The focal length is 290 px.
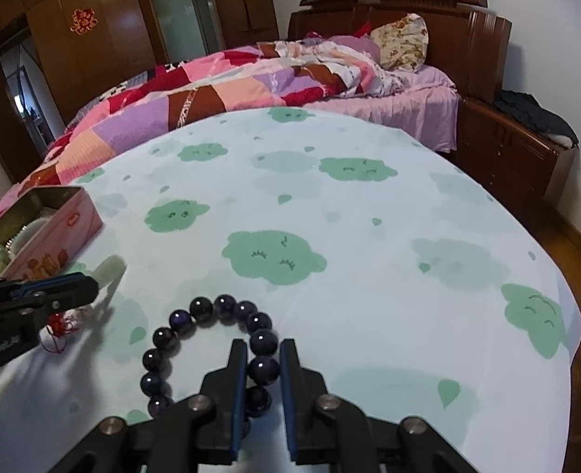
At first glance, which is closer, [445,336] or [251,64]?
[445,336]

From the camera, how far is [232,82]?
893mm

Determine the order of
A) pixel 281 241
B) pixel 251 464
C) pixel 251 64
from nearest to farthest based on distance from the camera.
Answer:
pixel 251 464
pixel 281 241
pixel 251 64

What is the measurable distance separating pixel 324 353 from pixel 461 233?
13.0cm

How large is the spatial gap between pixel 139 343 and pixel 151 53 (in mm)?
3377

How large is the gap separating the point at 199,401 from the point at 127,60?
11.247 ft

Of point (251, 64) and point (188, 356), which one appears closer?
point (188, 356)

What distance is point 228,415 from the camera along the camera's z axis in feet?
0.225

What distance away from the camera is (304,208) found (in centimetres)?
21.9

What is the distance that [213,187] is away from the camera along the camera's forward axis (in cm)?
26.1

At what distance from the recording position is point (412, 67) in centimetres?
111.0

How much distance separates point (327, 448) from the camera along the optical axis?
0.058 metres

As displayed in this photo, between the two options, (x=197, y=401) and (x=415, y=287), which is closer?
(x=197, y=401)

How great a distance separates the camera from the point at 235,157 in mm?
301

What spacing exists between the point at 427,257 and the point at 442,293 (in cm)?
2.8

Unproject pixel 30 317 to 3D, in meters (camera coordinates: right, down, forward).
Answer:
(-0.121, 0.033, 0.087)

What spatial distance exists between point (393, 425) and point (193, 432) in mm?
57

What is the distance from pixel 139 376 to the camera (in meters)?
0.127

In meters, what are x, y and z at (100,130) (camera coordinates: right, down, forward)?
(-0.584, -0.363, 0.712)

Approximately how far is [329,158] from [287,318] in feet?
0.580

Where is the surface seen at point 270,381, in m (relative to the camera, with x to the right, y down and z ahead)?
(-0.008, 0.060, 0.107)

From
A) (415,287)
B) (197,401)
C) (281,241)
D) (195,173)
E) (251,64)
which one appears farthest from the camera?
(251,64)

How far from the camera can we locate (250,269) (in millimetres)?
179
